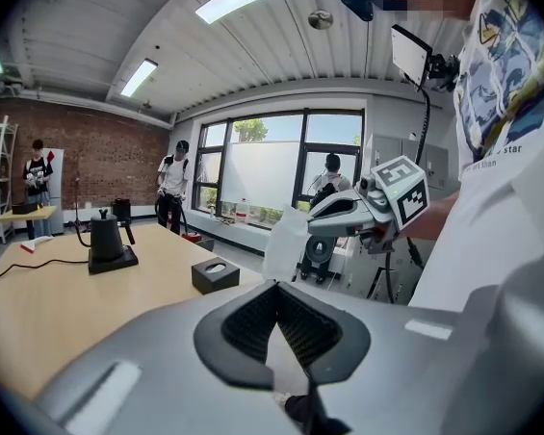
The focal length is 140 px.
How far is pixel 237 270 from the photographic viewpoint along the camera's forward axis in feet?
1.470

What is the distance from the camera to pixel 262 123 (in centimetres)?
251.3

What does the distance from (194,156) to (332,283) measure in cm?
389.0

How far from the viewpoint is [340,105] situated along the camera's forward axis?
5.867 ft

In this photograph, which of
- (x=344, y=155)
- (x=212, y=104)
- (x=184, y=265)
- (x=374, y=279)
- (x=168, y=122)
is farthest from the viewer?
(x=168, y=122)

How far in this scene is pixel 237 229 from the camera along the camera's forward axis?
2564mm

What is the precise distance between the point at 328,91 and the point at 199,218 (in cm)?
336.1

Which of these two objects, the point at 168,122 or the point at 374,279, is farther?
the point at 168,122

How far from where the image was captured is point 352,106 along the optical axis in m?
1.723

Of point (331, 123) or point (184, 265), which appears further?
point (331, 123)

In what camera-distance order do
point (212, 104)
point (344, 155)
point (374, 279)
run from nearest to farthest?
point (374, 279) < point (344, 155) < point (212, 104)

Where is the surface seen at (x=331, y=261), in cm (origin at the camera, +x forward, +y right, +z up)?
(187.2, 81.8, -60.9)

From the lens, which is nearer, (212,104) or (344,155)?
(344,155)

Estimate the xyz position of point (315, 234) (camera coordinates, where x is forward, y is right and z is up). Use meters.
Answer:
(0.215, 0.066, -0.026)

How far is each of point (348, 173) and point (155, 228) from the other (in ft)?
7.797

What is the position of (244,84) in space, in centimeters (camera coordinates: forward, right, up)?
(196.7, -50.4, 234.5)

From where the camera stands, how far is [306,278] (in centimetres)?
188.6

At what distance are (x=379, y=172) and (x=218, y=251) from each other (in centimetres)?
250.3

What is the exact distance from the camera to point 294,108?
2153 millimetres

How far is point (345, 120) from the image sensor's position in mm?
1893

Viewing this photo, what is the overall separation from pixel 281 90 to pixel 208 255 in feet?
8.359

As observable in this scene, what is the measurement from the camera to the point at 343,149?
1.946 metres

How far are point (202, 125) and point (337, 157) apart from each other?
11.193 feet
